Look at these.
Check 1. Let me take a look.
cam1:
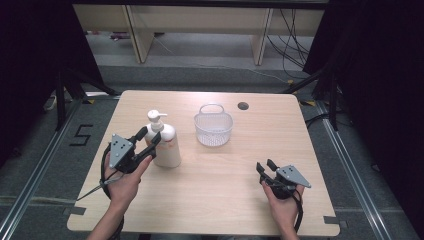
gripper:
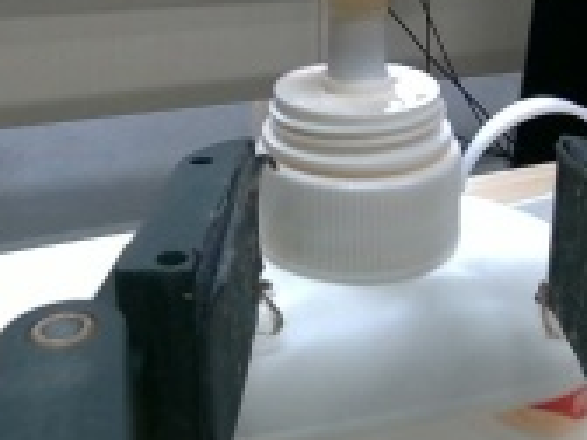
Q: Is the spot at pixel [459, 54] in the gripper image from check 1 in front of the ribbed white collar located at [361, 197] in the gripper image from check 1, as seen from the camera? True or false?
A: false
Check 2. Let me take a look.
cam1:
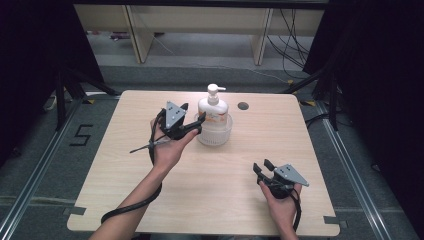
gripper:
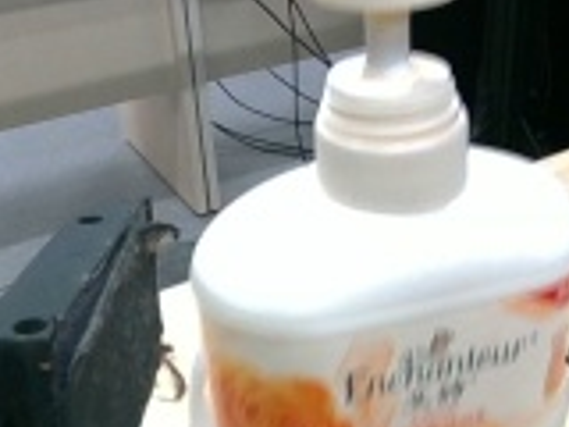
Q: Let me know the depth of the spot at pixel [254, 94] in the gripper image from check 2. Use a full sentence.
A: The range from the camera to the spot at pixel [254, 94] in the gripper image from check 2 is 2338 mm.
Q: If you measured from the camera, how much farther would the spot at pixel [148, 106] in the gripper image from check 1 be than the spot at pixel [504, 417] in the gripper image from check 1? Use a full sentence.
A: Along the viewing axis, the spot at pixel [148, 106] in the gripper image from check 1 lies beyond the spot at pixel [504, 417] in the gripper image from check 1 by 1593 mm.
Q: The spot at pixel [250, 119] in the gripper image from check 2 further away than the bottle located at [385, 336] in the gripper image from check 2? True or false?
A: true
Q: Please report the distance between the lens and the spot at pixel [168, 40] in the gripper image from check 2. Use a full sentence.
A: The spot at pixel [168, 40] in the gripper image from check 2 sits 1654 mm from the camera.
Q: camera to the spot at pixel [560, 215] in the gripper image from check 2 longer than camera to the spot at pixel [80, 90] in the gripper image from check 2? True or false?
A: false
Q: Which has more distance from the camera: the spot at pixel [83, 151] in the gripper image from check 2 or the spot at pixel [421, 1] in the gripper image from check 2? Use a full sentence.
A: Of the spot at pixel [421, 1] in the gripper image from check 2 and the spot at pixel [83, 151] in the gripper image from check 2, the camera is farther from the spot at pixel [83, 151] in the gripper image from check 2.
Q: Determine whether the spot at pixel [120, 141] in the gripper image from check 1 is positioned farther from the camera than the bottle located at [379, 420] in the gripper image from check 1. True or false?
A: true
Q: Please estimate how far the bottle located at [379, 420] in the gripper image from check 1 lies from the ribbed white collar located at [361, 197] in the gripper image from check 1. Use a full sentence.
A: From the bottle located at [379, 420] in the gripper image from check 1 to the ribbed white collar located at [361, 197] in the gripper image from check 1 it is 35 mm.
